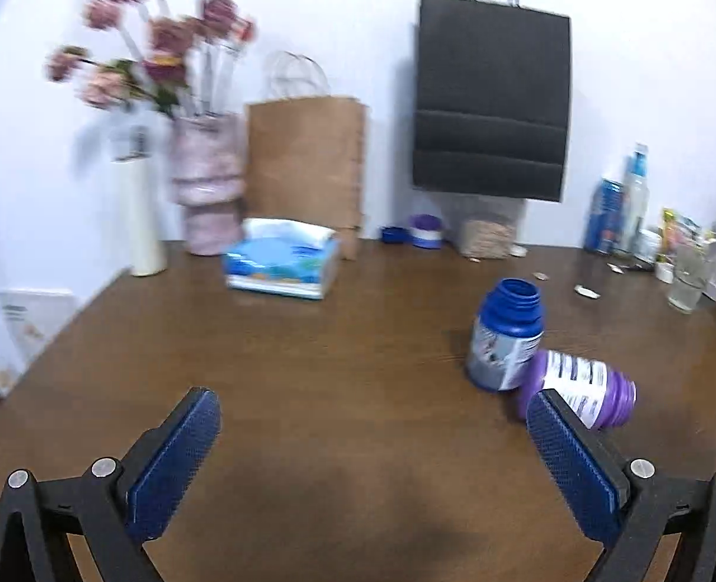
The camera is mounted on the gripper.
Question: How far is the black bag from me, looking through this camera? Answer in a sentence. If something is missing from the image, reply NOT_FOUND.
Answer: The camera is separated from the black bag by 46.5 centimetres.

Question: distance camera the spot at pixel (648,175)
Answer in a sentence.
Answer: The camera sees the spot at pixel (648,175) at a depth of 62.2 centimetres.

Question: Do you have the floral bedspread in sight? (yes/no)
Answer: No.

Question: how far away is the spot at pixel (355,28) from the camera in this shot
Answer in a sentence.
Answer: The z-distance from the camera to the spot at pixel (355,28) is 51.1 centimetres.

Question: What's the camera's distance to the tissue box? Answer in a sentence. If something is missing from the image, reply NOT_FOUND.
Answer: From the lens, the tissue box is about 44.8 centimetres away.

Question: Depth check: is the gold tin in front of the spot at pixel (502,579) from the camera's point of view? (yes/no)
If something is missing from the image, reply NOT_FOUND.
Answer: NOT_FOUND

